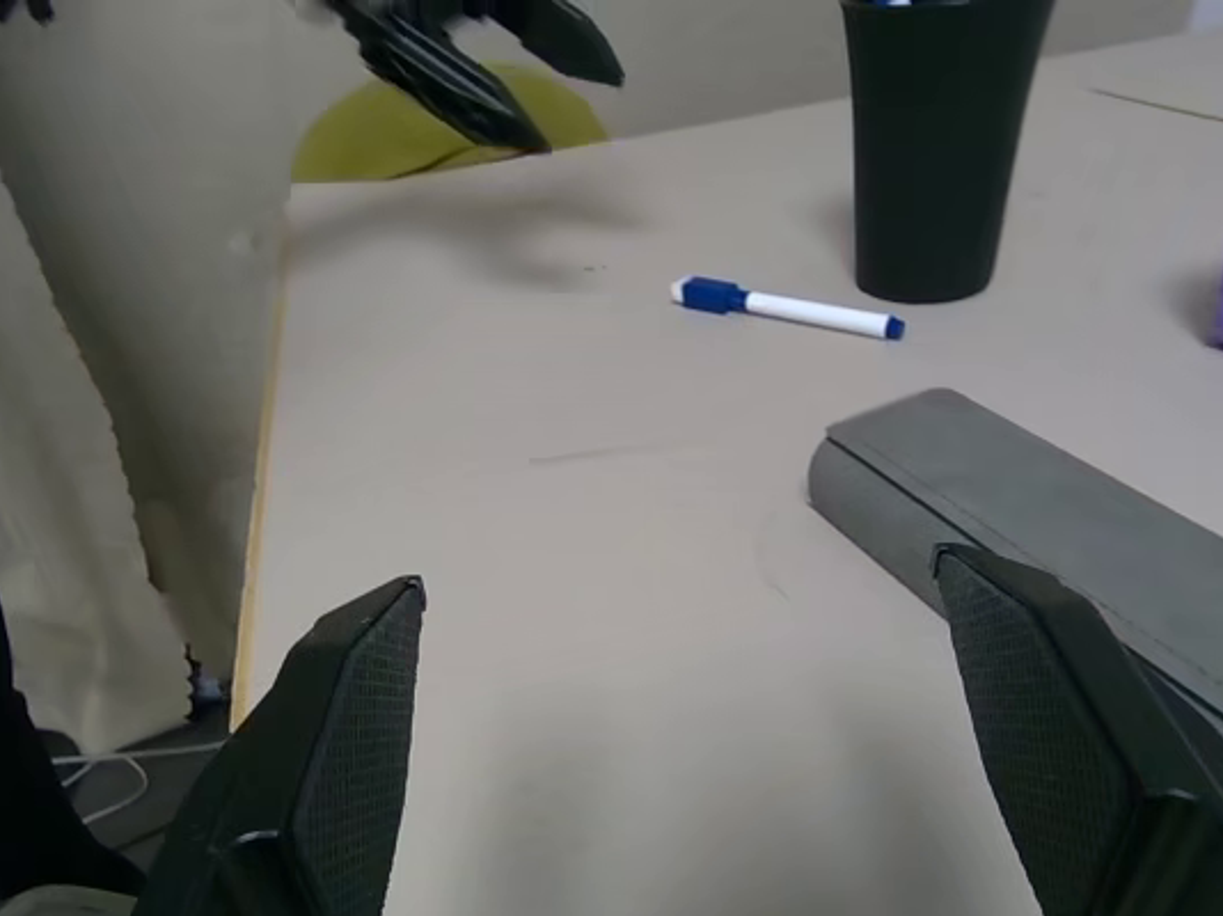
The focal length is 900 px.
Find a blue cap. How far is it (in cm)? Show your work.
Location: (708, 296)
Edge pixels: (673, 290), (746, 300)
Apparent size = √((746 - 673)² + (300 - 290)²) = 74 px
Actual size ≈ 3.6 cm
Depth = focal length × actual size / apparent size = 900 × 3.6 / 74 = 43.8 cm
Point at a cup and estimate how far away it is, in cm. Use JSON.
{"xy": [937, 69], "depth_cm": 33.7}
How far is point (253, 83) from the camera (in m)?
1.00
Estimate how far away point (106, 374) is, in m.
1.10
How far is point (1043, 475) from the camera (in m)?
0.24
